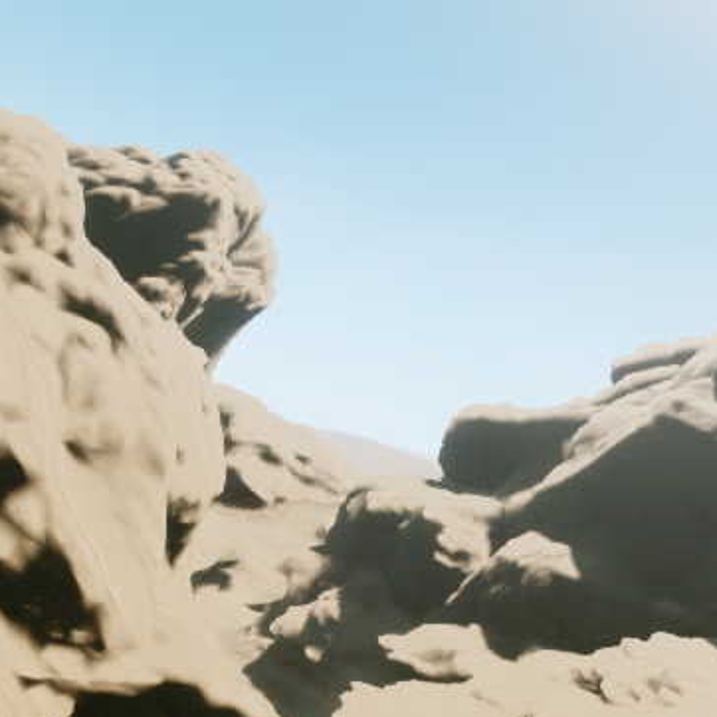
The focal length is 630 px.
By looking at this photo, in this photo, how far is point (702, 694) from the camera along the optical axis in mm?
38862

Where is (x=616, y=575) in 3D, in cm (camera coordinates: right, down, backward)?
(2205, 1865, -5743)

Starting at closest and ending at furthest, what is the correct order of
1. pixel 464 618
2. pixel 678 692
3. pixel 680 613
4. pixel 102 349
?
pixel 102 349
pixel 678 692
pixel 680 613
pixel 464 618

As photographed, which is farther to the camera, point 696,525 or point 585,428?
point 585,428

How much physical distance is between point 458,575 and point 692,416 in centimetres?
2730

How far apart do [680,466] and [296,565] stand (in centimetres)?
4141

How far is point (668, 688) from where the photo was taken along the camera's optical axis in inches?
1572

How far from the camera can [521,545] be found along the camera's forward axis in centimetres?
6067

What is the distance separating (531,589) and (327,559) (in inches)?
1000

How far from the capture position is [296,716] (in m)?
57.0

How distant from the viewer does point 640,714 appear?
3640 cm

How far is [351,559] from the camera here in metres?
75.2

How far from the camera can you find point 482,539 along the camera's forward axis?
68.3 m

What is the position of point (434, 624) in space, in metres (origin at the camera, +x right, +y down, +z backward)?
(6.44, 23.41, -57.59)

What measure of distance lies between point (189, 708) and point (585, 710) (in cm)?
2621

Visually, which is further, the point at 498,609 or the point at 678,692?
the point at 498,609

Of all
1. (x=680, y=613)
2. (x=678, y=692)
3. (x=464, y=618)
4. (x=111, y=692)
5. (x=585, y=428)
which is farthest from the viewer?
(x=585, y=428)

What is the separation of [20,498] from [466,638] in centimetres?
4054

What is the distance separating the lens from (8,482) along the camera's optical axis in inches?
919

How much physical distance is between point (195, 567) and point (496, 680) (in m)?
41.1

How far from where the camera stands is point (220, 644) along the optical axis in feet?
217

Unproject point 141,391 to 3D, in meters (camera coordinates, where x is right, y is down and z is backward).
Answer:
(-10.53, 1.55, -29.87)

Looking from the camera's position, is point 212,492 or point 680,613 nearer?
point 212,492
